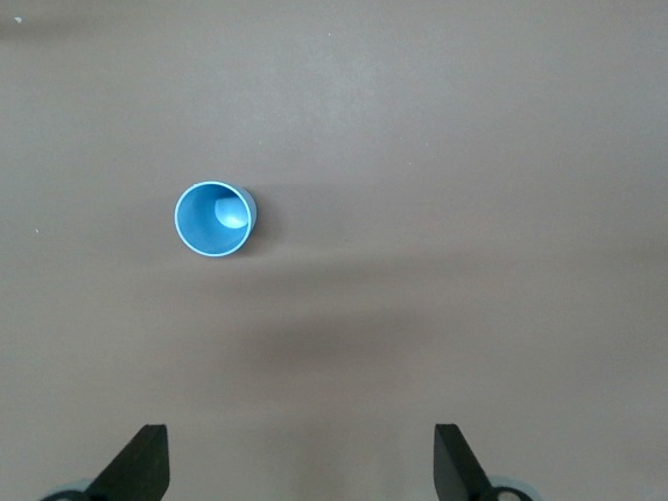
Which of pixel (574,479) and the blue cup @ (213,220) is at the front, depth-wise? Answer: blue cup @ (213,220)
Which is farther out, pixel (412,333) or pixel (317,20)? Answer: pixel (412,333)
Is pixel (440,230) in excess of 1.3 metres from the lens? (yes/no) Answer: no
What's the distance between the blue cup @ (213,220) and pixel (440,230)? Measure in m. Answer: 0.287
Find the distance between pixel (37,99) and pixel (18,318). Measure in m. Answer: 0.290
Depth of pixel (18,318) from the viewer? Measure in m. Answer: 0.602
I'd like the distance from the camera to pixel (233,122). Measure in m. Answer: 0.555
